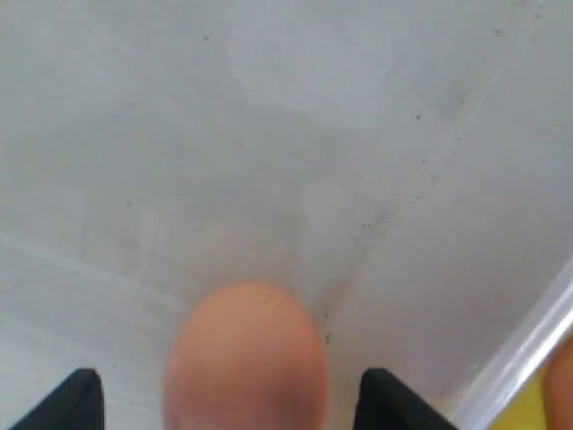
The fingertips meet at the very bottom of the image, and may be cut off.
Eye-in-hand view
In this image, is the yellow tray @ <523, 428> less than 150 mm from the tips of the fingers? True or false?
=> True.
